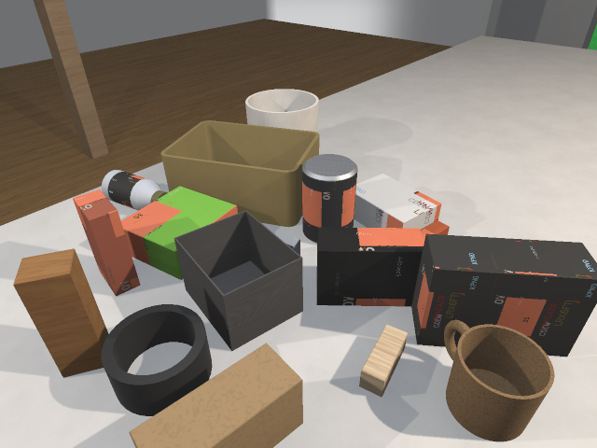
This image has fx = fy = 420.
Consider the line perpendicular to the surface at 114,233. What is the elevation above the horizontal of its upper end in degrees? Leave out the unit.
0
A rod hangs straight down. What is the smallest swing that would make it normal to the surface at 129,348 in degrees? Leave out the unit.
90
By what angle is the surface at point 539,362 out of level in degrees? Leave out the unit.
88
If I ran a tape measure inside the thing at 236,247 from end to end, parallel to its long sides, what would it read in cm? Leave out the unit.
11
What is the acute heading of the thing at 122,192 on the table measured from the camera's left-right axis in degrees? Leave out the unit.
30
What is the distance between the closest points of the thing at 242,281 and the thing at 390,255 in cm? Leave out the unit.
2
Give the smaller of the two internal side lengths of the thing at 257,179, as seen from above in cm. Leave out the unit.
14
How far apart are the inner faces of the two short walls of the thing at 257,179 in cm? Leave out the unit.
21
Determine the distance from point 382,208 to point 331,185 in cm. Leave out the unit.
10
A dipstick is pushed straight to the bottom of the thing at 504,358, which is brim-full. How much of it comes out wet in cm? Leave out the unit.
6
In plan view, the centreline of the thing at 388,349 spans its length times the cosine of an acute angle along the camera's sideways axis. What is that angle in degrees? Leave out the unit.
60
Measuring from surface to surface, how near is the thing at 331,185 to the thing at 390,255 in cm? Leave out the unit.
7
